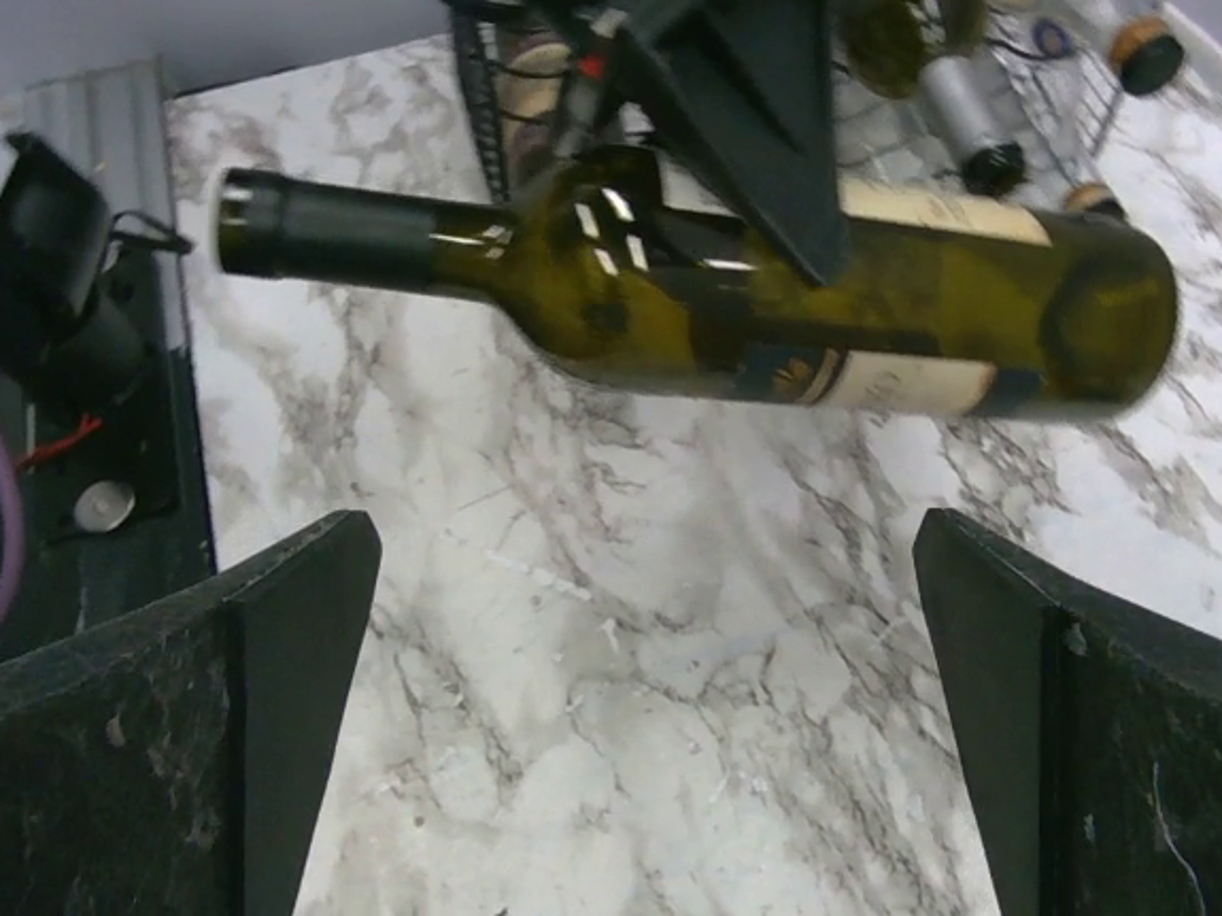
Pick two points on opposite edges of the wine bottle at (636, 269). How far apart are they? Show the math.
True size ≈ 29.0 cm
Edges: (218, 207), (1170, 349)
Size in the image = √((1170 - 218)² + (349 - 207)²) = 963 px
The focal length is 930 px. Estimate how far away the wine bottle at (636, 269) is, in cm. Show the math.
Distance = focal length · true size / size in the image = 930 · 29.0 / 963 = 28.0 cm
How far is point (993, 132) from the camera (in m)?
0.400
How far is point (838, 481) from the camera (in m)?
0.486
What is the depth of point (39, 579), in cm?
45.9
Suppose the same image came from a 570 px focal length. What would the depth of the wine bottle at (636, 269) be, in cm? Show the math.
Distance = focal length · true size / size in the image = 570 · 29.0 / 963 = 17.2 cm
